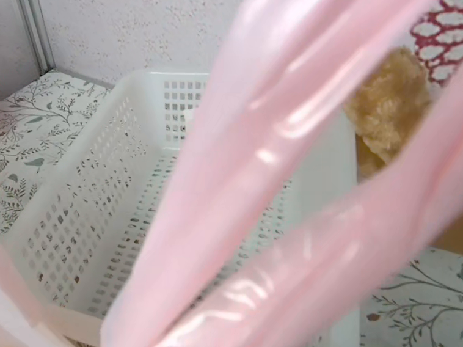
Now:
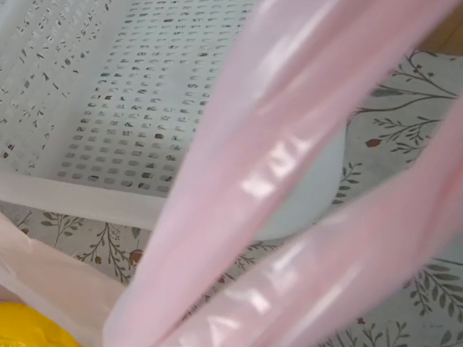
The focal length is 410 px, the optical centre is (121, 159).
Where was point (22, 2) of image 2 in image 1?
[78, 155]
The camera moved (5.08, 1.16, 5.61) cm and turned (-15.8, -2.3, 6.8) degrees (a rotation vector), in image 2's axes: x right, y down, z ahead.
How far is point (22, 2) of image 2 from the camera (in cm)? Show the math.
Same point in image 1: (78, 155)
Lens distortion: small, but non-square pixels can throw off triangulation
Estimated depth ≈ 35.8 cm
